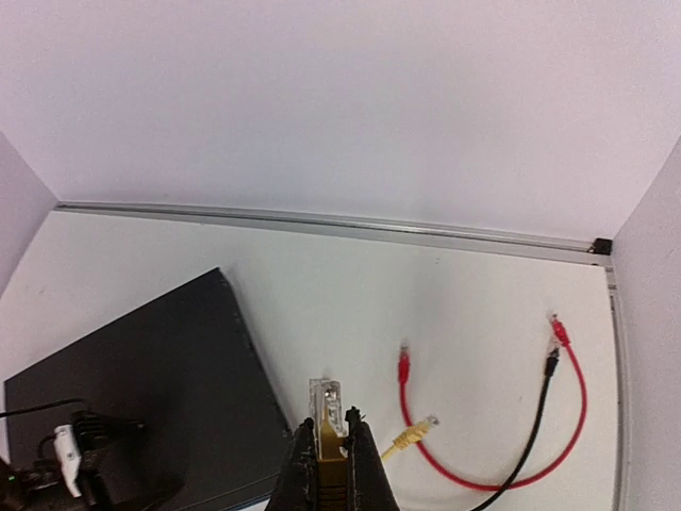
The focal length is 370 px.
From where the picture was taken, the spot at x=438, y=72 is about 0.33 m away.
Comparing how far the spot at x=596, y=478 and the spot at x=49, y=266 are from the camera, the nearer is the spot at x=596, y=478.
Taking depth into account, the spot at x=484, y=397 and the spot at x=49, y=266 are 0.78 m apart.
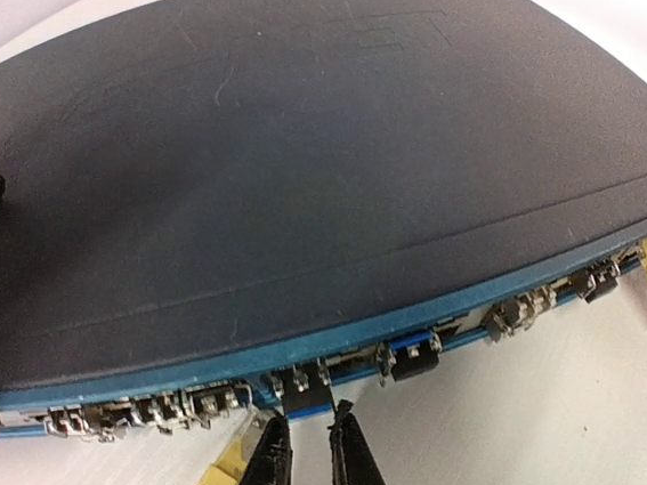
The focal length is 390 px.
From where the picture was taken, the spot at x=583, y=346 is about 0.12 m away.
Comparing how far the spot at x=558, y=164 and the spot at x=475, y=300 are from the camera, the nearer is the spot at x=475, y=300.
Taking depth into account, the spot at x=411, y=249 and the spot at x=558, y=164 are 0.07 m apart.
